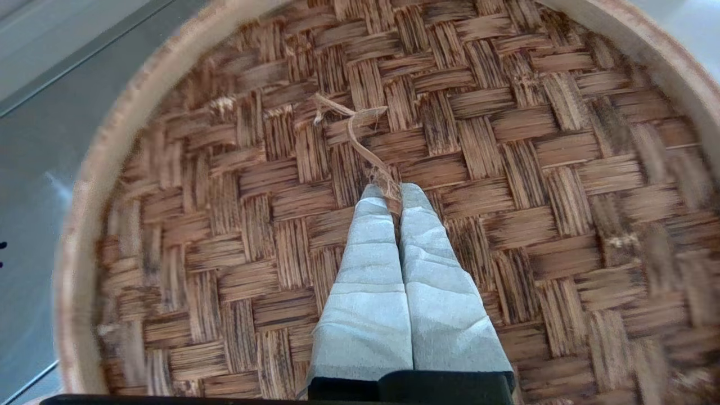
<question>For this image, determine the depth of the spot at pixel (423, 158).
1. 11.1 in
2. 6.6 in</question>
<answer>2</answer>
